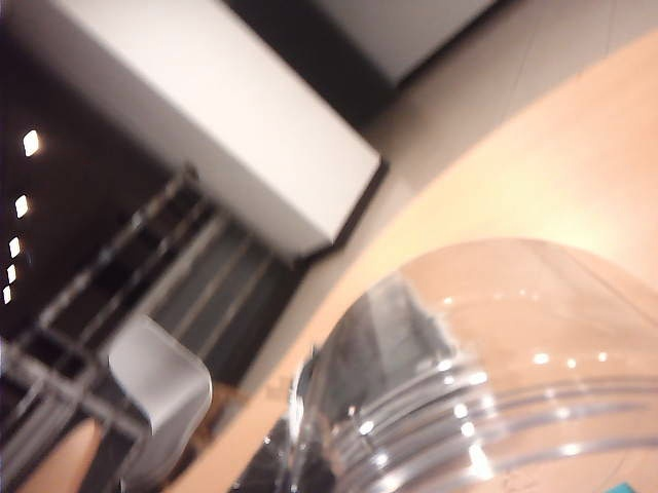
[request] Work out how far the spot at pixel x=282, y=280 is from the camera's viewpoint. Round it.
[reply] 3.5 m
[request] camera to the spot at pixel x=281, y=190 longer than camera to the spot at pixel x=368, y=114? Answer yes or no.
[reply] No
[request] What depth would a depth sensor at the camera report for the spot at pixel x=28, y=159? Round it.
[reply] 3.0 m
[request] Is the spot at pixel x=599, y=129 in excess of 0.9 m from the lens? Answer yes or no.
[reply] No
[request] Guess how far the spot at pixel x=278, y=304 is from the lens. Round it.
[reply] 3.4 m
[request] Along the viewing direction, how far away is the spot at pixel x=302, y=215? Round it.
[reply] 3.2 m
